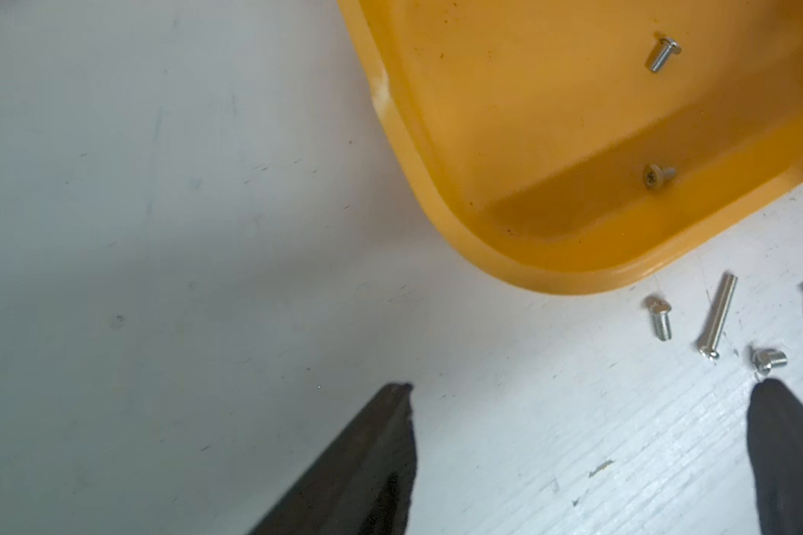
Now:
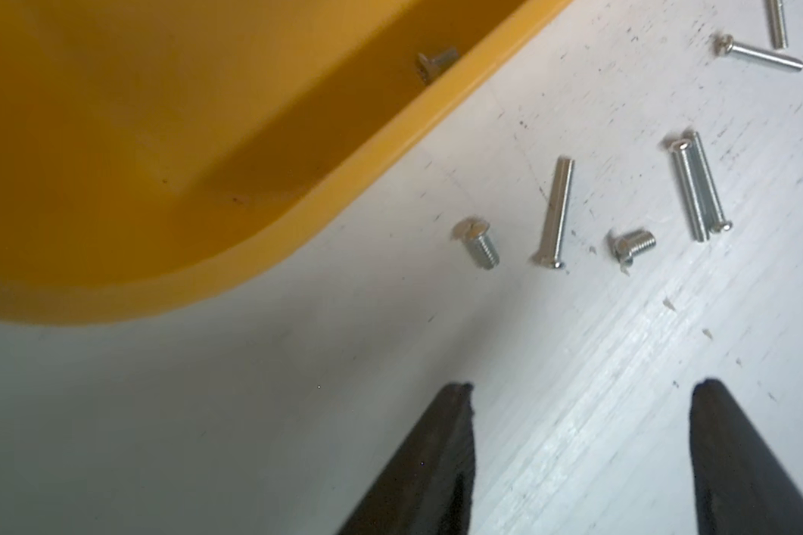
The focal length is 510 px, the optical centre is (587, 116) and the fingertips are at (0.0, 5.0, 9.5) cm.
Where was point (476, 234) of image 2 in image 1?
[659, 311]
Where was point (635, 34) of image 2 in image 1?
[793, 196]
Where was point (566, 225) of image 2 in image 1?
[723, 326]
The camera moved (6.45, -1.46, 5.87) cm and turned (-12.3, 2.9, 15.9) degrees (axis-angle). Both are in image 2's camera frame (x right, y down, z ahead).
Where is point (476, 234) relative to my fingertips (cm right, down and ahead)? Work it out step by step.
Same point in image 1: (659, 311)
Lens distortion: small
With the camera's turn undone = (659, 311) rotated by (12.3, -2.9, -15.9) degrees = (663, 172)
Shift in x = 663 - 476 = 187 px
Pixels from centre = 663 - 587 = 76 px
Depth = (focal length * move right - pixels from centre * move ahead) / shift = (510 * 6.45 - 76 * 5.87) / 187 = (3289.5 - 446.12) / 187 = 2843.38 / 187 = 15.2 cm
Right of the camera ≈ -3.3 cm
Down from the camera ≈ 3.3 cm
From the fingertips = (right, down, depth) - fingertips = (-3.3, 3.3, 15.2) - (0.0, 5.0, 9.5) = (-3.3, -1.7, 5.7) cm
Is that point where the fingertips would close? no
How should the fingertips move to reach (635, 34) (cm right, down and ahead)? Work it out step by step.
Same point in image 1: (793, 196)
Lens distortion: small
With the camera's turn undone = (793, 196) rotated by (12.3, -2.9, -15.9) degrees = (763, 32)
Shift in x = 763 - 635 = 128 px
Pixels from centre = 763 - 587 = 176 px
Depth = (focal length * move right - pixels from centre * move ahead) / shift = (510 * 6.45 - 176 * 5.87) / 128 = (3289.5 - 1033.12) / 128 = 2256.38 / 128 = 17.6 cm
Right of the camera = (x - centre x) * depth / focal length = (635 - 587) * 17.6 / 510 = 1.7 cm
Down from the camera = (y - centre y) * depth / focal length = (34 - 116) * 17.6 / 510 = -2.8 cm
From the fingertips = (right, down, depth) - fingertips = (1.7, -2.8, 17.6) - (0.0, 5.0, 9.5) = (1.7, -7.8, 8.1) cm
Is that point where the fingertips would close? no
